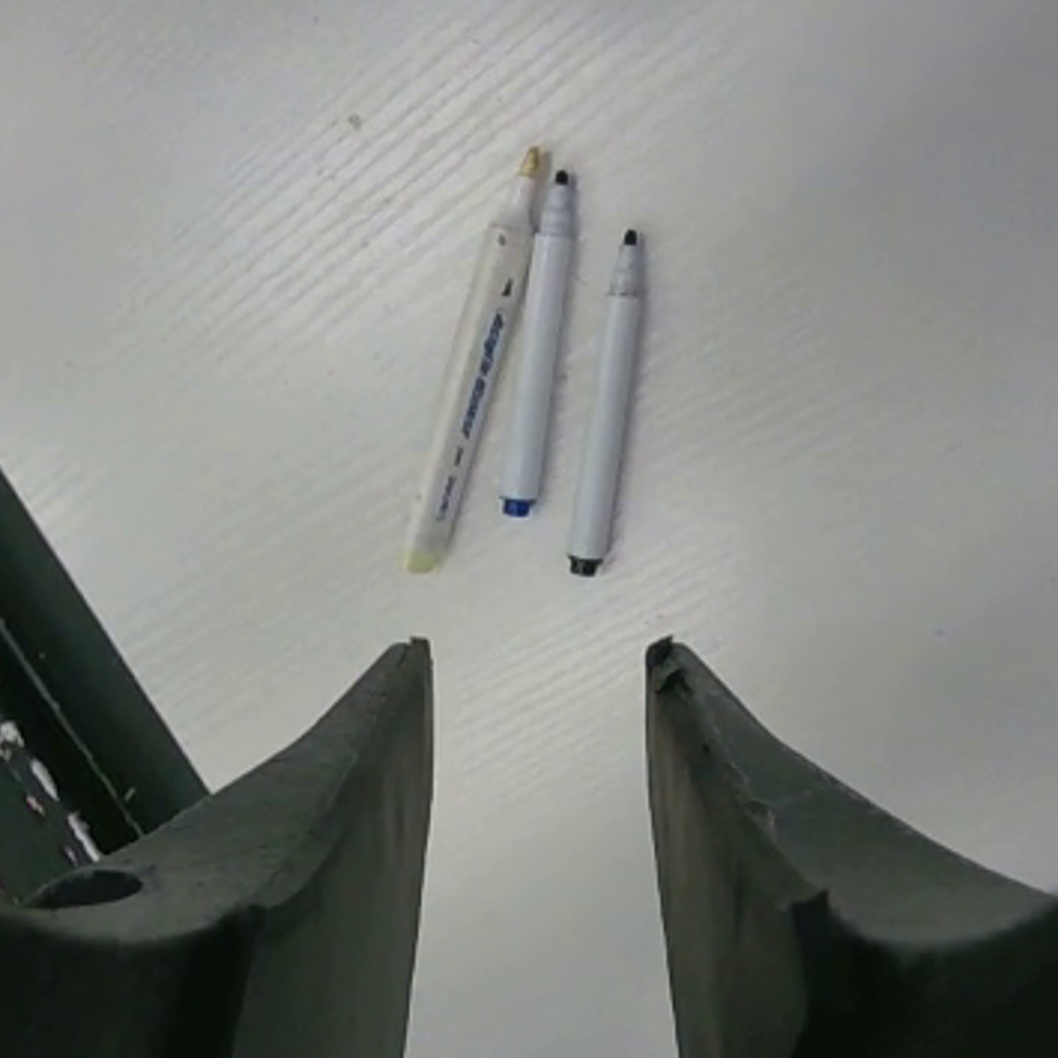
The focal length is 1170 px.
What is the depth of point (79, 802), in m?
0.365
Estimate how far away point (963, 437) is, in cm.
27.6
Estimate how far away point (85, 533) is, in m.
0.343
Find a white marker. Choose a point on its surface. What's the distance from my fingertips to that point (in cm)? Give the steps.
Where the fingertips would meet: pixel (538, 658), depth: about 14.9 cm
White marker: pixel (482, 336), depth: about 29.1 cm
Forward = object depth - fingertip depth = 29.1 - 14.9 = 14.2 cm
Right of the fingertips: about -1.6 cm
Down from the fingertips: about -6.4 cm
Distance = sqrt(forward^2 + right^2 + down^2) = sqrt(14.2^2 + (-1.6)^2 + (-6.4)^2) = 15.7 cm
